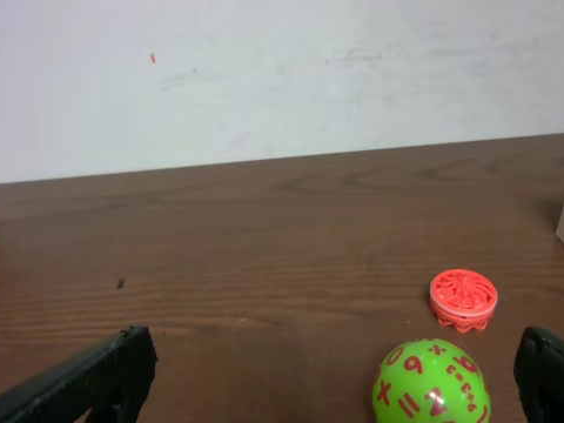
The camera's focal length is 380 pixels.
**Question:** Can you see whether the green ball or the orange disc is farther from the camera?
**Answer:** The orange disc.

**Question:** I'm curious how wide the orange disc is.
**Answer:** ~4.9 cm.

